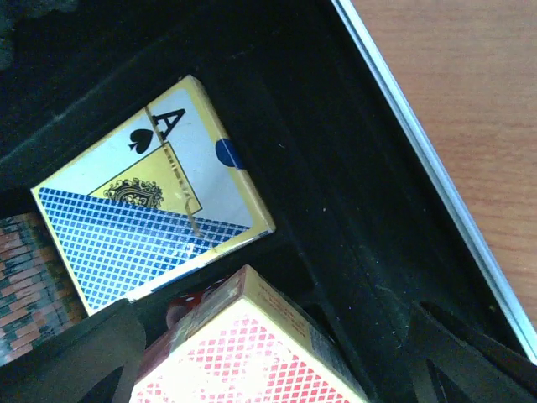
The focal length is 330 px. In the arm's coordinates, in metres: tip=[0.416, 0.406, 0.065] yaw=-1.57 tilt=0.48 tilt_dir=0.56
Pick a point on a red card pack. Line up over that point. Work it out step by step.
Red card pack: at (252, 362)
Where the gripper would land: (281, 305)
Gap right in the picture ≈ -0.008 m
Gap up in the picture ≈ -0.018 m
Picture right, in the arm's axes = (cos(yaw), sin(yaw)) = (cos(-1.57), sin(-1.57)) = (0.001, -1.000)
Picture up, in the arm's axes = (-sin(yaw), cos(yaw)) = (1.000, 0.001)
Move = gap right * picture right + gap up * picture up = -0.008 * (0.001, -1.000) + (-0.018) * (1.000, 0.001) = (-0.018, 0.008) m
Target = tip + move = (0.416, 0.406) + (-0.018, 0.008) = (0.398, 0.414) m
Distance to move = sqrt((-0.018)^2 + 0.008^2) = 0.01970 m
Already lined up (within 0.02 m)? 0.01970 < 0.02, so yes
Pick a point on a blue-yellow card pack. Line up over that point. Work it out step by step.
Blue-yellow card pack: at (152, 211)
Where the gripper would land: (281, 305)
Gap right in the picture ≈ -0.053 m
Gap up in the picture ≈ 0.028 m
Picture right, in the arm's axes = (cos(yaw), sin(yaw)) = (cos(-1.57), sin(-1.57)) = (0.001, -1.000)
Picture up, in the arm's axes = (-sin(yaw), cos(yaw)) = (1.000, 0.001)
Move = gap right * picture right + gap up * picture up = -0.053 * (0.001, -1.000) + 0.028 * (1.000, 0.001) = (0.028, 0.053) m
Target = tip + move = (0.416, 0.406) + (0.028, 0.053) = (0.444, 0.459) m
Distance to move = sqrt(0.028^2 + 0.053^2) = 0.060 m
Already lined up (within 0.02 m)? 0.060 >= 0.02, so no
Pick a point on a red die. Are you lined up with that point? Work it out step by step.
Red die: at (189, 303)
Where the gripper would land: (281, 305)
Gap right in the picture ≈ -0.042 m
Gap up in the picture ≈ -0.010 m
Picture right, in the arm's axes = (cos(yaw), sin(yaw)) = (cos(-1.57), sin(-1.57)) = (0.001, -1.000)
Picture up, in the arm's axes = (-sin(yaw), cos(yaw)) = (1.000, 0.001)
Move = gap right * picture right + gap up * picture up = -0.042 * (0.001, -1.000) + (-0.010) * (1.000, 0.001) = (-0.010, 0.042) m
Target = tip + move = (0.416, 0.406) + (-0.010, 0.042) = (0.406, 0.448) m
Distance to move = sqrt((-0.010)^2 + 0.042^2) = 0.043 m
Lined up (within 0.02 m)? 0.043 >= 0.02, so no
